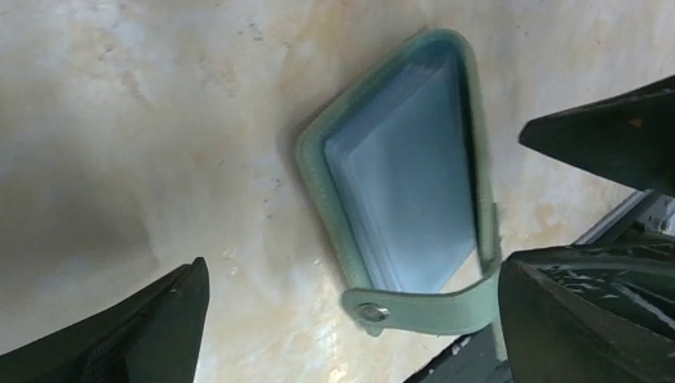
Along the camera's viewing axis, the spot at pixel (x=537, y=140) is 240mm out.
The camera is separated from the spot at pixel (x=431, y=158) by 218mm.
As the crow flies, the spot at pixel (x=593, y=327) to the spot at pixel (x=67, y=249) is 120mm.
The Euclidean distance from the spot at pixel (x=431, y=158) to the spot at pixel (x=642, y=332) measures 131mm.
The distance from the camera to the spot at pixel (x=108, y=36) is 132mm.
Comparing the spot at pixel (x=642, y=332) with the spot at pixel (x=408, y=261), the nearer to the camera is the spot at pixel (x=642, y=332).
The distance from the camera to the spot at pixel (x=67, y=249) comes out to 138mm.
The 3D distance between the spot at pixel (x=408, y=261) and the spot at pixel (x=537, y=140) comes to 78mm.
